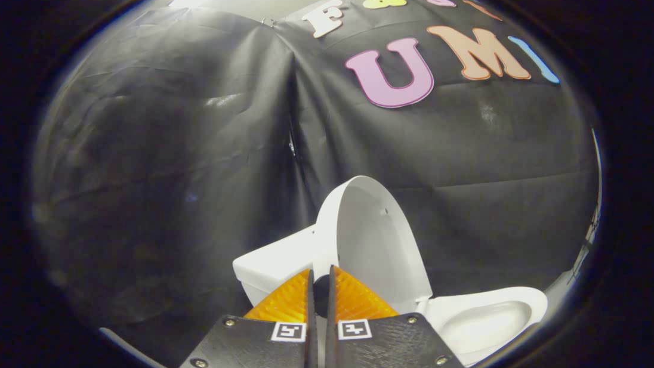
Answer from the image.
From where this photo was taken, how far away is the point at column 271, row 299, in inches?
approximately 3.5 in

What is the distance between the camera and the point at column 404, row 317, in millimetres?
approximately 64 mm

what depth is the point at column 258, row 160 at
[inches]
approximately 23.8 in

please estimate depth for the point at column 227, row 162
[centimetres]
approximately 53.5 cm

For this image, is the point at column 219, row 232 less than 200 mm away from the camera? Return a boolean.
false

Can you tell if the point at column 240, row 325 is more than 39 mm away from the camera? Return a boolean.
true

